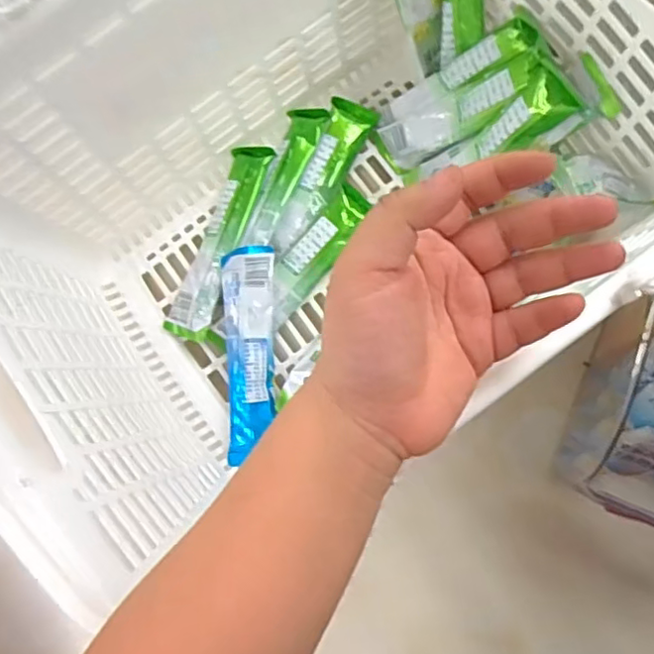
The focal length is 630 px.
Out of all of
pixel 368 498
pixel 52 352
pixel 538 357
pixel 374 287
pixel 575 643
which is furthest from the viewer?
pixel 575 643

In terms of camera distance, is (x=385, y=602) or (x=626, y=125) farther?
(x=385, y=602)

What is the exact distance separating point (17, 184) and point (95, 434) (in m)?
0.173

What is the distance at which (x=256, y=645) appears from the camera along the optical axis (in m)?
0.227

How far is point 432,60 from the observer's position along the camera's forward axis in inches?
19.10

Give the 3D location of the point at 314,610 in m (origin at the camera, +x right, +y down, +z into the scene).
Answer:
(-0.005, 0.109, 0.241)

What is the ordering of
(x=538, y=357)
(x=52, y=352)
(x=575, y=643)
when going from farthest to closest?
(x=575, y=643), (x=52, y=352), (x=538, y=357)

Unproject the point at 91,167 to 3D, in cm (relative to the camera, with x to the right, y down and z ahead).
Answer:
(-16.5, -11.1, 43.9)

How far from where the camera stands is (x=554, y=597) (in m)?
0.478

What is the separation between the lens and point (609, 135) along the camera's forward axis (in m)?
0.427

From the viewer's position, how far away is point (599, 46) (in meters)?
0.394

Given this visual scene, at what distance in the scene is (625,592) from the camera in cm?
47.3

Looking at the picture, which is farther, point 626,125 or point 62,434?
point 626,125

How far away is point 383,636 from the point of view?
1.551 ft

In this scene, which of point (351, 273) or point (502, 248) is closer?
point (351, 273)

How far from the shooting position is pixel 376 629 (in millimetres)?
473

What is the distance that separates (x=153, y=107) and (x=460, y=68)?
0.727 ft

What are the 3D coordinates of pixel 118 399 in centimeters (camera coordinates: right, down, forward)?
(-14.3, 5.0, 42.9)

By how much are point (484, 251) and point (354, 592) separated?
0.324 m

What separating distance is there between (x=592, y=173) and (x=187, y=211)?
1.033ft

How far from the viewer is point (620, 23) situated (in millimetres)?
373

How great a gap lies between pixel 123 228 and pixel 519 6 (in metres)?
0.338

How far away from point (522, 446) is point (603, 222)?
1.002 feet
